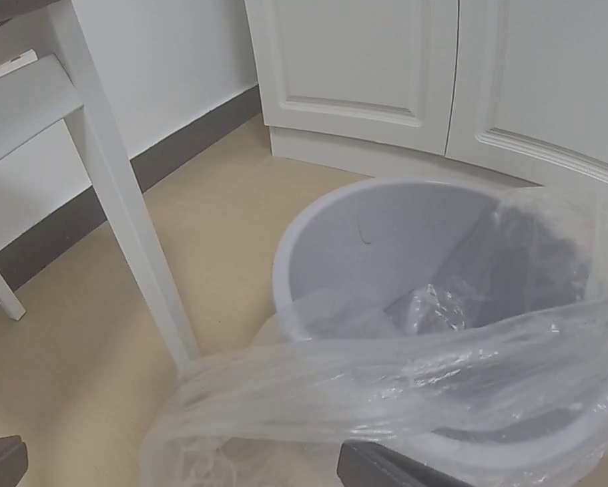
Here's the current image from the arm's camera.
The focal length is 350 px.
Of the two, the spot at x=111, y=329 and the spot at x=125, y=105, which is closest to the camera?
Answer: The spot at x=111, y=329
Distance of the spot at x=43, y=449 from the lens?
Answer: 11.9 inches
In this picture, how far from the camera is the spot at x=310, y=135?
Answer: 31.1 inches
